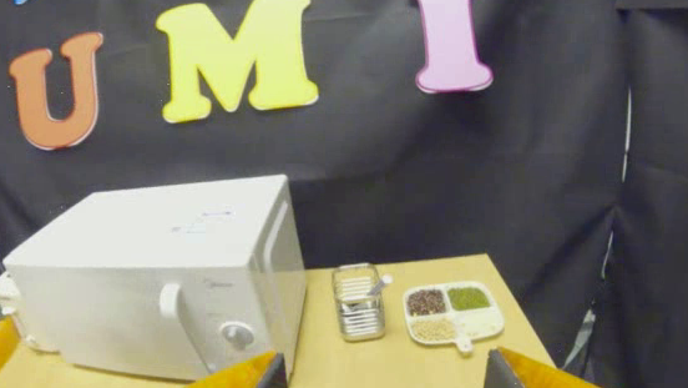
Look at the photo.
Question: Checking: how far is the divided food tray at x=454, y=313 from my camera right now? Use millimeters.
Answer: Approx. 632 millimeters

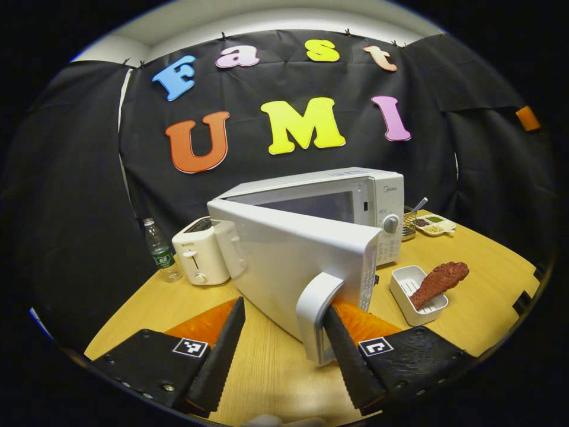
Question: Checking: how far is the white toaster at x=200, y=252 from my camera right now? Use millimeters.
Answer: Approx. 401 millimeters

